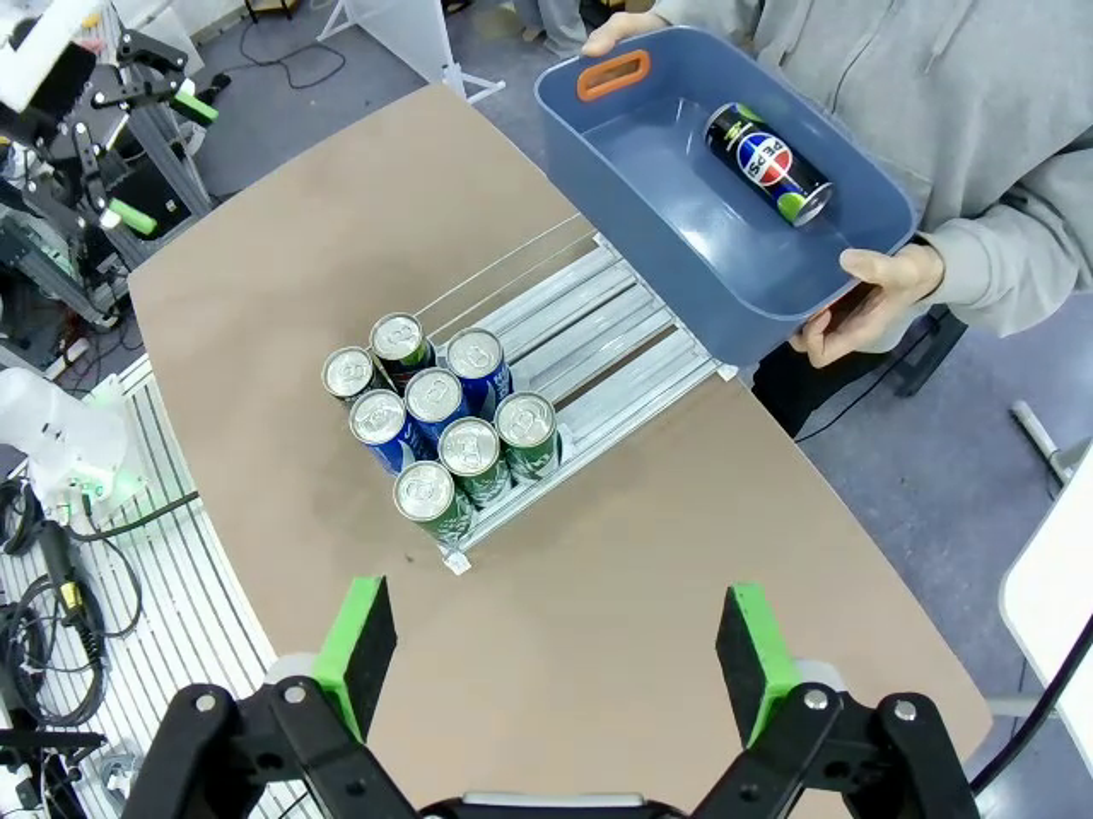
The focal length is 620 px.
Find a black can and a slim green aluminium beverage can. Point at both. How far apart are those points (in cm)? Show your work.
Black can: pixel (745, 144), depth ≈ 48.0 cm
Slim green aluminium beverage can: pixel (525, 422), depth ≈ 51.8 cm
Difference in the image plane ≈ 31.0 cm
Depth difference = 51.8 − 48.0 = 3.8 cm
Total distance = √(difference in the image plane² + depth difference²) = √(31.0² + 3.8²) = 31.2 cm
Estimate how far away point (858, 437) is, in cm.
156.1
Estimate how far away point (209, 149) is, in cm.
203.8
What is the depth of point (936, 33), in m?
0.345
